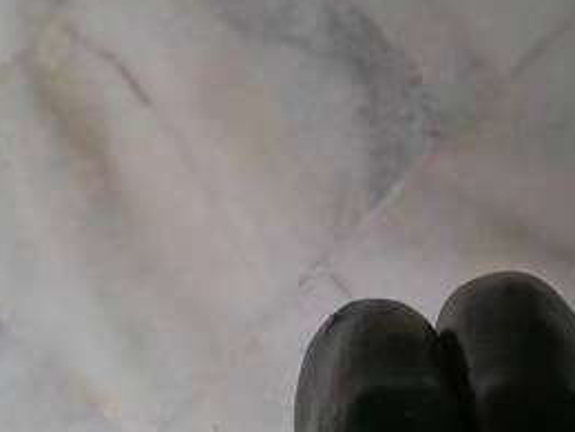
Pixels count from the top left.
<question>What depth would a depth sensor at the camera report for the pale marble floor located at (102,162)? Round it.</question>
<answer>28 in</answer>
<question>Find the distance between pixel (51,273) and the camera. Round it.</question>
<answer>28 in</answer>
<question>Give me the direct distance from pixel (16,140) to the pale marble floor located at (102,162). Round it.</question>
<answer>3 in</answer>
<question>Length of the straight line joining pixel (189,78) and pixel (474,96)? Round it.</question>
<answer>9 in</answer>
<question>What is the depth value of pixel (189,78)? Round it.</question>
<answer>28 in</answer>
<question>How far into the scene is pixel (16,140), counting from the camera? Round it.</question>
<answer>28 in</answer>
